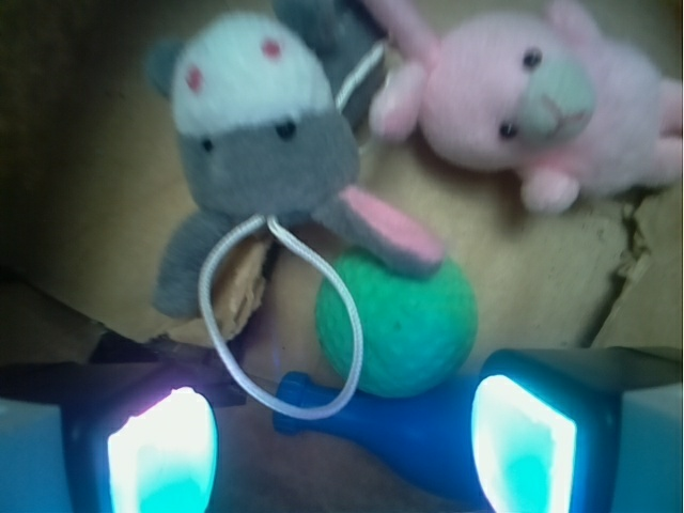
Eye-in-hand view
| green ball in view | Yep |
| blue bowling pin (x, y) | [395, 426] |
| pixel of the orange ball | No orange ball in view |
| the spot at [665, 252] camera depth | 10.1 centimeters |
| camera depth of the spot at [164, 226] | 11.3 centimeters |
